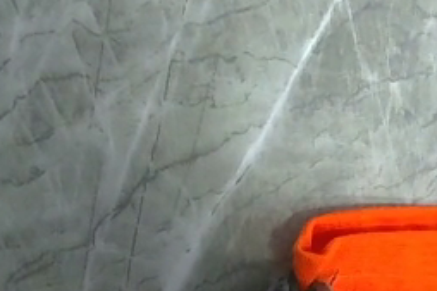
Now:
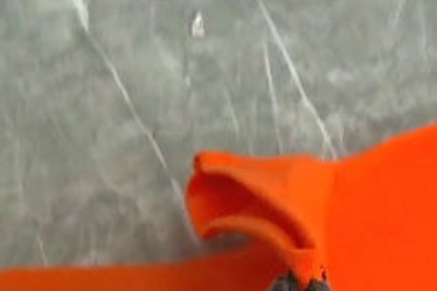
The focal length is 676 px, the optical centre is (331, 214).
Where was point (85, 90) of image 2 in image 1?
out of view
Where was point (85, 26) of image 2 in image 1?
out of view
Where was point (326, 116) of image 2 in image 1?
out of view
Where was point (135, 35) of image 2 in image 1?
out of view
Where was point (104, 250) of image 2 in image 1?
out of view
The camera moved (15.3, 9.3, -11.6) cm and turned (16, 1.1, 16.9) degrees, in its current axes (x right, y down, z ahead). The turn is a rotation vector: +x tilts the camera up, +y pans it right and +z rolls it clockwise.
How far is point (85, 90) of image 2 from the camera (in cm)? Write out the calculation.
Same point in image 1: out of view, so can't triangulate
Depth ≈ 30.0 cm
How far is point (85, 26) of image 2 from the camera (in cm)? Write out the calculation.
Same point in image 1: out of view, so can't triangulate
Depth ≈ 30.7 cm
